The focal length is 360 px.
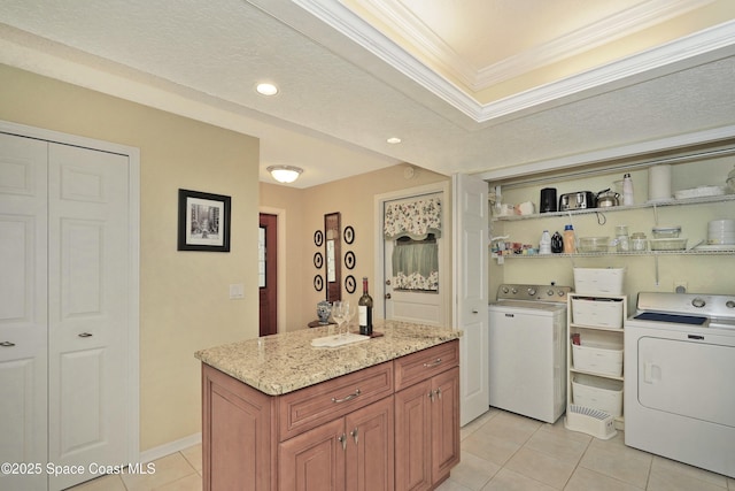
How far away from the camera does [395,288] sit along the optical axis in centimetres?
421

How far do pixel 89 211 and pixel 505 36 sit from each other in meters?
2.67

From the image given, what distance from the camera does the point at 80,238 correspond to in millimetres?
2246

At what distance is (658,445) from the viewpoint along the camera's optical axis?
251 cm

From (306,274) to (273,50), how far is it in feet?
13.5

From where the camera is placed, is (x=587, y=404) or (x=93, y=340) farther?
(x=587, y=404)

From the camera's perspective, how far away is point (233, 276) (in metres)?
2.99

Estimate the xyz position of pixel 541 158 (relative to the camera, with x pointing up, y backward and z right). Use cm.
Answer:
(70, -289, 139)

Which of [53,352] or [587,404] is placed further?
[587,404]

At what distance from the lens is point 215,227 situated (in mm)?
2877

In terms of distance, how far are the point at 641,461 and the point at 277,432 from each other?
260 centimetres

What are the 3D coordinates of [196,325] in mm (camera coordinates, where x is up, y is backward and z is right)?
(-612, -2750, -1298)

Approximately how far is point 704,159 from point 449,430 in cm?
273

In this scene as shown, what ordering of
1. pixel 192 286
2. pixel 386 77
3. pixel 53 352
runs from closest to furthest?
1. pixel 386 77
2. pixel 53 352
3. pixel 192 286

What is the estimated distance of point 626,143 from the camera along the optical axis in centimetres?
253

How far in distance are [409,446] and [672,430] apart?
1939 millimetres

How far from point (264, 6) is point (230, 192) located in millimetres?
1995

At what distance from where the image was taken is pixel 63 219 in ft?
7.18

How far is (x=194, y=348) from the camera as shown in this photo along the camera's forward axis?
273 centimetres

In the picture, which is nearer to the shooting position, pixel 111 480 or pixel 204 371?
pixel 204 371

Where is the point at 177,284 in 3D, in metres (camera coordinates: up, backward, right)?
(-0.29, -2.65, -1.40)

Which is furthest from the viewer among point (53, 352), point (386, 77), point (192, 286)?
point (192, 286)

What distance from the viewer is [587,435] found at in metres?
2.85
